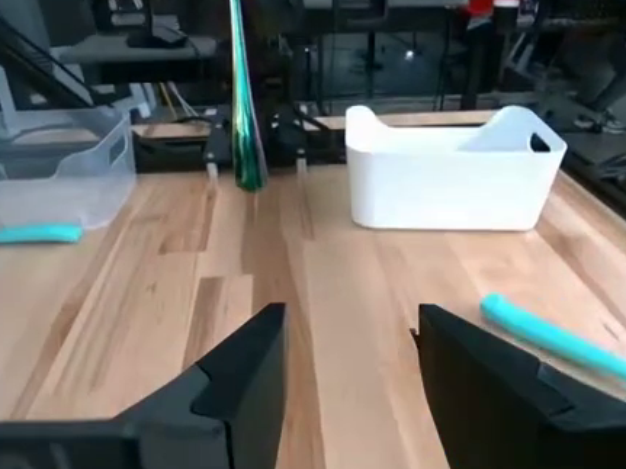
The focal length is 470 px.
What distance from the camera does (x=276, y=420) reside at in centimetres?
8.8

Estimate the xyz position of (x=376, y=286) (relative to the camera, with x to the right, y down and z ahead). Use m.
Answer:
(0.051, 0.042, 0.379)

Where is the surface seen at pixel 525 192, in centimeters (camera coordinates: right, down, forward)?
(19.0, -3.8, 42.0)

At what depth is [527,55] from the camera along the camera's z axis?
119.74 inches

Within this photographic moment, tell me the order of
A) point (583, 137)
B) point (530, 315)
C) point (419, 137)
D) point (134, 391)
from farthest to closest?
point (583, 137), point (419, 137), point (530, 315), point (134, 391)

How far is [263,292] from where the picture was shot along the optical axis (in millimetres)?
375

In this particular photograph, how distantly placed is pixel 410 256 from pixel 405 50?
10.990ft

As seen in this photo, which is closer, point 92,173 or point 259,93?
point 92,173

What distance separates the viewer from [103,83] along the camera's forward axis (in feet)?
2.99

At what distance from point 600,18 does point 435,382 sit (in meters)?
2.35

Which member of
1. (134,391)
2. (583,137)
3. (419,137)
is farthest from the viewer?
(583,137)

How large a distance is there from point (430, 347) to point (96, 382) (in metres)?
0.27

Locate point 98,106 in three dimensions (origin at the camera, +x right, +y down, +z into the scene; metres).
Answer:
(-0.246, -0.146, 0.539)

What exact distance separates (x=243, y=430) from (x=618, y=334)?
34.7 centimetres

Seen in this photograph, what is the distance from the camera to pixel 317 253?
42.2 centimetres

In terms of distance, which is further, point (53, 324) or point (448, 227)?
point (448, 227)

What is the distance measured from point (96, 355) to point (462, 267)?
0.29 meters

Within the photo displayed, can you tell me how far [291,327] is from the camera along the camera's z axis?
0.34 meters

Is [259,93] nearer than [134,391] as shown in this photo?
No

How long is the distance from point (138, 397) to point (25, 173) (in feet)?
1.29

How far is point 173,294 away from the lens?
377 millimetres

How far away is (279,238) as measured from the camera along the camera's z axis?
445 millimetres

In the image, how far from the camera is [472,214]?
1.430 feet
